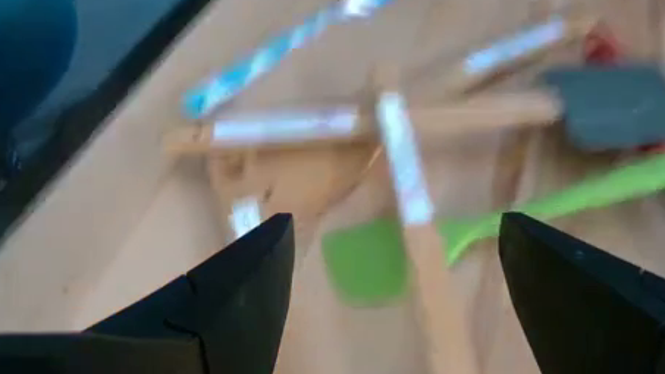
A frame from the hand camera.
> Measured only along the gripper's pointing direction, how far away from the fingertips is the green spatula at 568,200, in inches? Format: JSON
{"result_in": 4.9}
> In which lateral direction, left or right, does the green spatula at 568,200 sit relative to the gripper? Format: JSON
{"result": "right"}
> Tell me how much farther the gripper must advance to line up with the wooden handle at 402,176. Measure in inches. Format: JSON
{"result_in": 4.6}
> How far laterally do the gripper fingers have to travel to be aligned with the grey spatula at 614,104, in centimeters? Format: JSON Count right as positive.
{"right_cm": 13.7}
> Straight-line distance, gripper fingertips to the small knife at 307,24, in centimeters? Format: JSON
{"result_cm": 24.7}
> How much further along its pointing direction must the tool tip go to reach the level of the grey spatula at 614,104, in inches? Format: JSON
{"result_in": 6.7}
